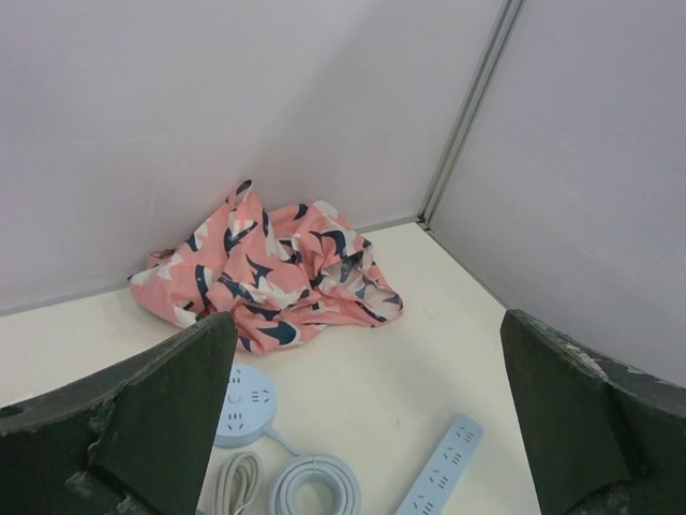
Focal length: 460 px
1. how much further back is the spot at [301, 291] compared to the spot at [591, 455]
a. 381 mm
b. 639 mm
b.
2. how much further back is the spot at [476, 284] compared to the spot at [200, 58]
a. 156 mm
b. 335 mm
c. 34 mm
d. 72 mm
b.
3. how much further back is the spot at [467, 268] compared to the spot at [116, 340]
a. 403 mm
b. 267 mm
a.
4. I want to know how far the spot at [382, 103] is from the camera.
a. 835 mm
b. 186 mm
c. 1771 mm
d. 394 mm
a.
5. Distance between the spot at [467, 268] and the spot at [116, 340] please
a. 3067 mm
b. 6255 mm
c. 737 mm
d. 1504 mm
c.
